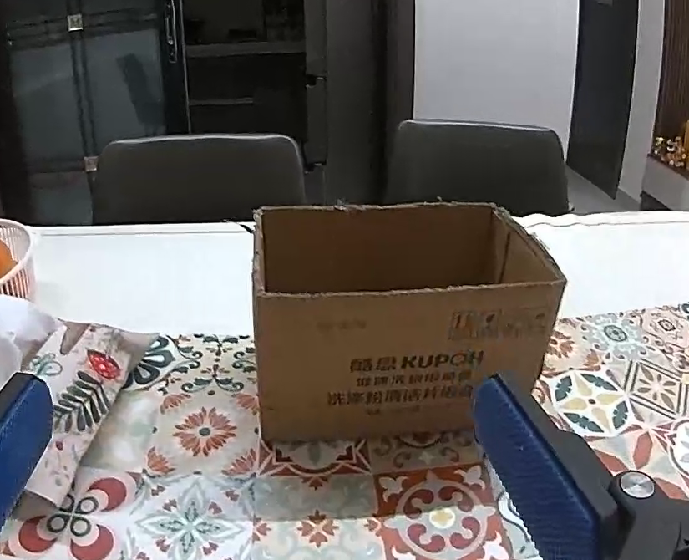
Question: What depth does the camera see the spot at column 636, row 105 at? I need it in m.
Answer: Around 2.618 metres.

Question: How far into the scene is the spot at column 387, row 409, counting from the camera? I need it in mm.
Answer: Around 398 millimetres.

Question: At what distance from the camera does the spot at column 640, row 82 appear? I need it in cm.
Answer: Around 253.6 centimetres.

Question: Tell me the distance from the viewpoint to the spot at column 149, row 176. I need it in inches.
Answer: Around 32.0 inches.

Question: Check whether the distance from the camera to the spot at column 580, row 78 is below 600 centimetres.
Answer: Yes.

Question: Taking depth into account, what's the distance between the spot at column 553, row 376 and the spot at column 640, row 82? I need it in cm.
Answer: Around 285.9 centimetres.

